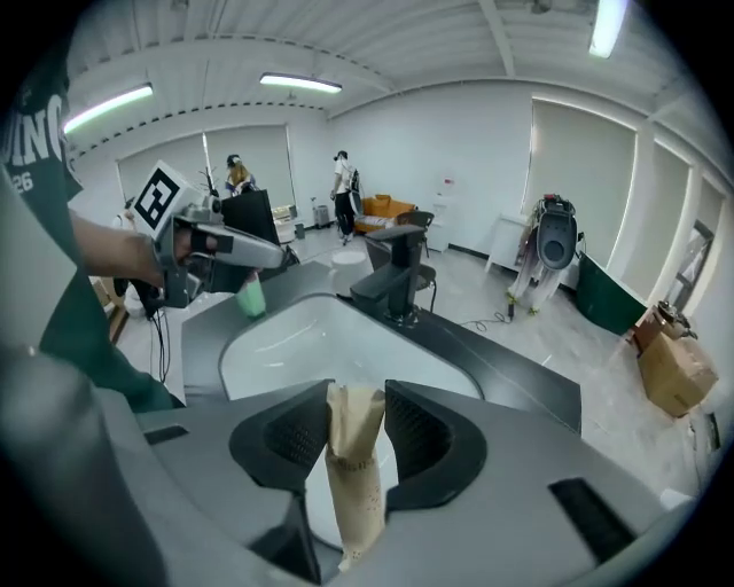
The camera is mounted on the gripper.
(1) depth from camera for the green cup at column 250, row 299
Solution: It's 14.0 inches away.
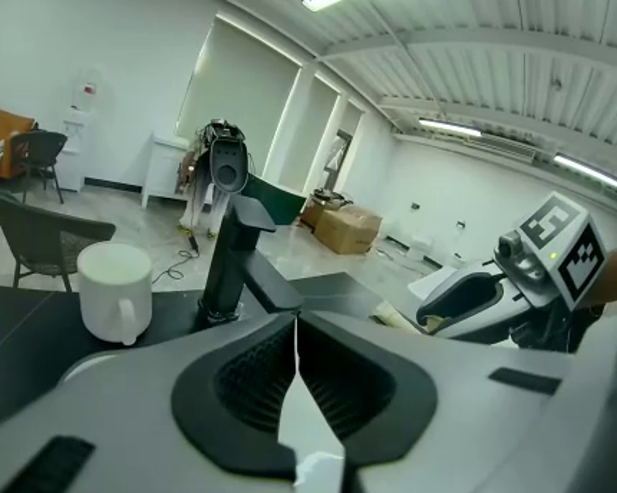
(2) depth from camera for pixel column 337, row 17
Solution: It's 69.6 inches away.
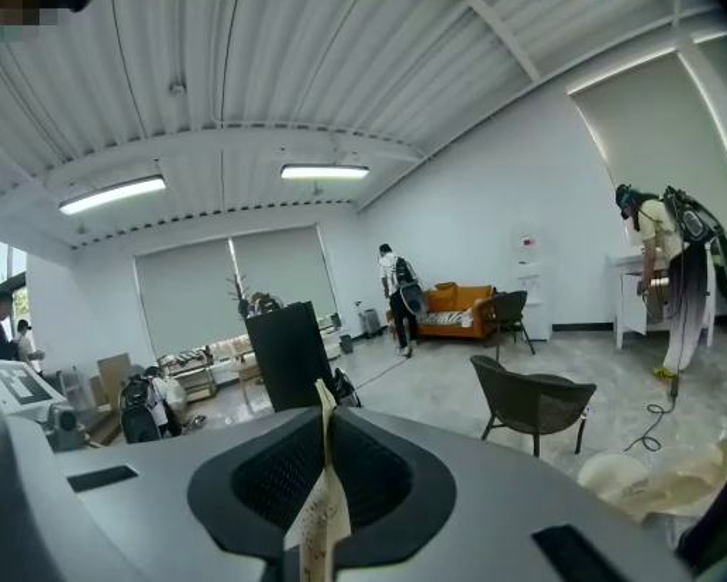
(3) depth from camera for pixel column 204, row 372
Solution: It's 102.7 inches away.
